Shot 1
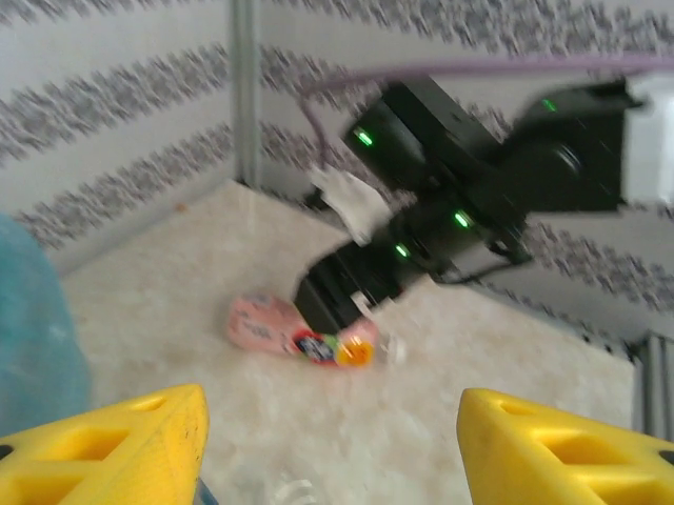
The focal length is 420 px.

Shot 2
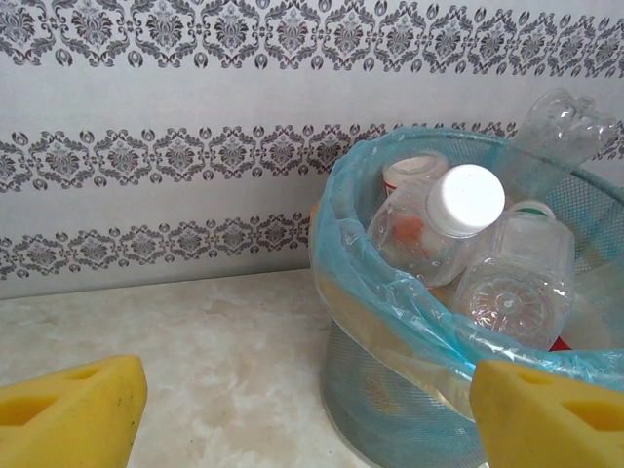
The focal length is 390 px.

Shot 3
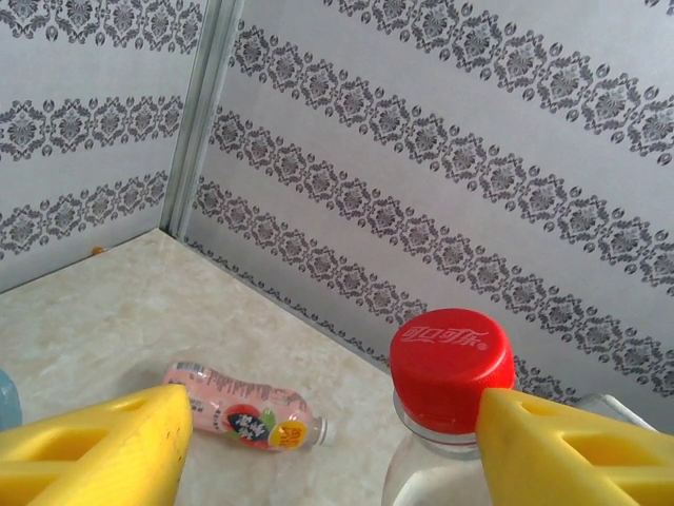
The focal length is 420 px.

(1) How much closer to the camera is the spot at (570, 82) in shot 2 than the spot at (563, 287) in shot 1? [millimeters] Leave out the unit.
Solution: 114
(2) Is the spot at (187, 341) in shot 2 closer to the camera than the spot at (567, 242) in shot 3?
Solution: yes
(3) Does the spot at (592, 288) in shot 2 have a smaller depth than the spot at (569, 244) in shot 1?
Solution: yes
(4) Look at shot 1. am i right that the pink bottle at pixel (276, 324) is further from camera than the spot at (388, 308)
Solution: no
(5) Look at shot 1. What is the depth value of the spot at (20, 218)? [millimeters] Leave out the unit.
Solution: 498
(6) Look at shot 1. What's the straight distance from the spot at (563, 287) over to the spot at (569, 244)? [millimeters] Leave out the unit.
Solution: 76
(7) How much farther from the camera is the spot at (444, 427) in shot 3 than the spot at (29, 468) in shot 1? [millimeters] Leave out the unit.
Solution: 42
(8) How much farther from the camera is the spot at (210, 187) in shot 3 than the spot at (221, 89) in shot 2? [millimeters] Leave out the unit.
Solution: 355
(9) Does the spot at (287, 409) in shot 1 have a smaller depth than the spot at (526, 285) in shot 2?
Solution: no
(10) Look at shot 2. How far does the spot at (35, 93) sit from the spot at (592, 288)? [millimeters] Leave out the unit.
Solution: 515
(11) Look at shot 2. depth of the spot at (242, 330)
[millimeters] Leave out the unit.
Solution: 513
